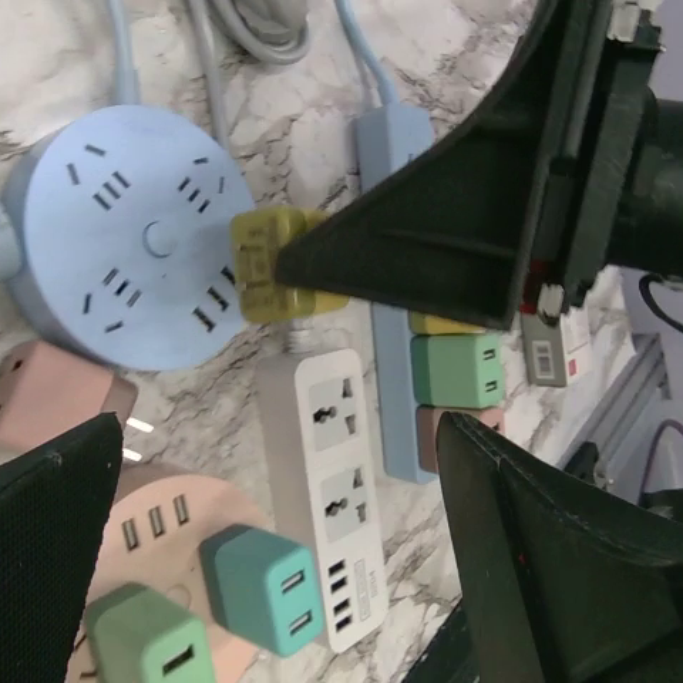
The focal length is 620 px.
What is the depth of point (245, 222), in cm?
22.7
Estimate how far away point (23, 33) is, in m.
0.24
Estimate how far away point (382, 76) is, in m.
0.38
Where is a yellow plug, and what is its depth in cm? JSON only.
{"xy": [275, 302], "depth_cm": 22.7}
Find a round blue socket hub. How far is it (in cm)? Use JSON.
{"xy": [128, 192], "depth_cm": 24.2}
